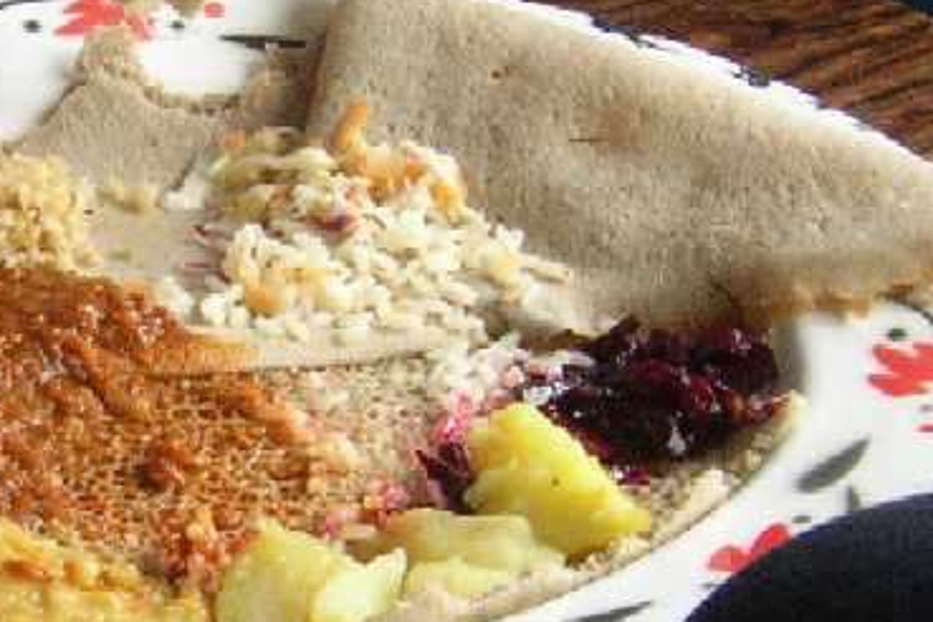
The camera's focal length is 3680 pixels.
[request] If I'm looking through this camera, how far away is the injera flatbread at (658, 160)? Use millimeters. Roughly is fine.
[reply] 940 millimetres.
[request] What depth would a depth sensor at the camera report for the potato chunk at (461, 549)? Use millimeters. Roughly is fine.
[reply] 818 millimetres.
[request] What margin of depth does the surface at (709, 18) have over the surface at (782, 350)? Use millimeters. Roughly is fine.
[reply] 162 millimetres.
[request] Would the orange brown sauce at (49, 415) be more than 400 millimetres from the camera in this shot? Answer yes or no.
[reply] Yes.
